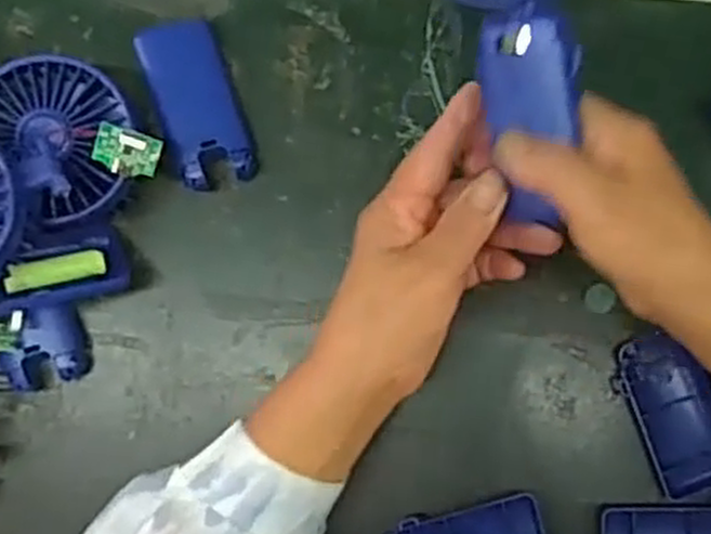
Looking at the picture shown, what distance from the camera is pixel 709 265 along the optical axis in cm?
35.3

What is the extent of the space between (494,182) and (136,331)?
23.3 centimetres

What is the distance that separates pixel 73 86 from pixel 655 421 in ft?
1.192

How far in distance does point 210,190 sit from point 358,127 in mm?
92

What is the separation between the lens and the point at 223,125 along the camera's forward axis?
1.627 ft

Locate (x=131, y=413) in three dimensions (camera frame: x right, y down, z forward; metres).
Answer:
(-0.125, 0.084, 0.506)

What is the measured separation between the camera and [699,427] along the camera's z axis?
453mm

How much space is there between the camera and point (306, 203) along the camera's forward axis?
506mm

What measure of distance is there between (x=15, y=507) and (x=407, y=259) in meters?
0.284

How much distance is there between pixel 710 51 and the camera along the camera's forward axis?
49.1 cm

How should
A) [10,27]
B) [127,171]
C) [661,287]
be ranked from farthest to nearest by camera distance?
[10,27]
[127,171]
[661,287]

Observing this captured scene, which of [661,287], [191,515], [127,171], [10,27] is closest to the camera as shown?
[661,287]

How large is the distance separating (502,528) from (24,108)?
0.339 metres

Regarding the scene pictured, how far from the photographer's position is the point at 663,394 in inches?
17.76

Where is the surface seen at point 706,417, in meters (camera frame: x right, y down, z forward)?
(0.199, 0.086, 0.456)

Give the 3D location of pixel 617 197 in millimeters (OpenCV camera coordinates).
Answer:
(111, -30, 349)

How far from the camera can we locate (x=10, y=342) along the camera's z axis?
48.8 cm

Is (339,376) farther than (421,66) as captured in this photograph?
No

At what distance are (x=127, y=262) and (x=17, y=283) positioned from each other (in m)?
0.054

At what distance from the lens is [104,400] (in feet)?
1.673

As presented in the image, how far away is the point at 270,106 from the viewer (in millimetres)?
508

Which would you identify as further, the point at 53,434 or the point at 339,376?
the point at 53,434

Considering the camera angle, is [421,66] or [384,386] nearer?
[384,386]
